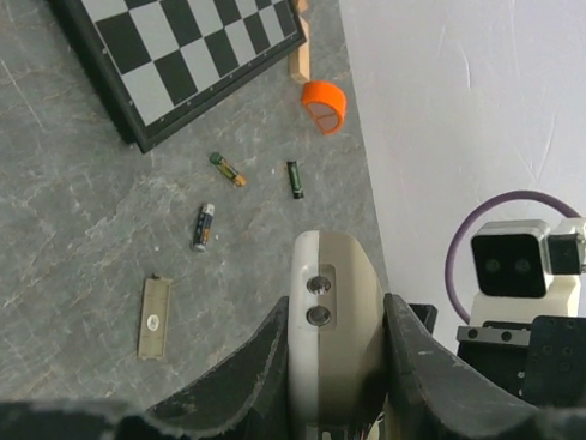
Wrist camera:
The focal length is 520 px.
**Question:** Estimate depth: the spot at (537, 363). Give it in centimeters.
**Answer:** Roughly 24.7cm from the viewpoint.

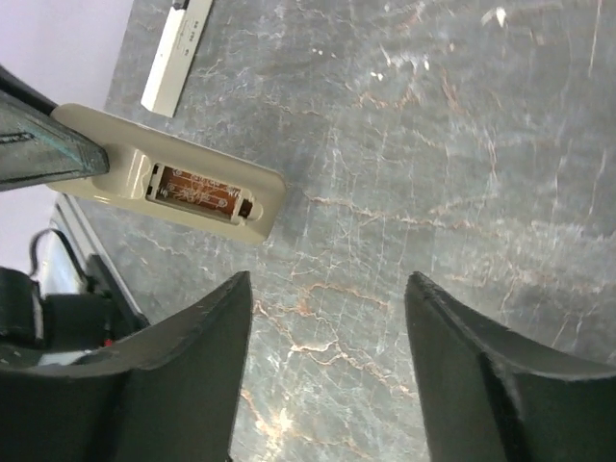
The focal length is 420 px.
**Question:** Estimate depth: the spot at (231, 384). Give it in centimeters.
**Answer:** Roughly 12.4cm from the viewpoint.

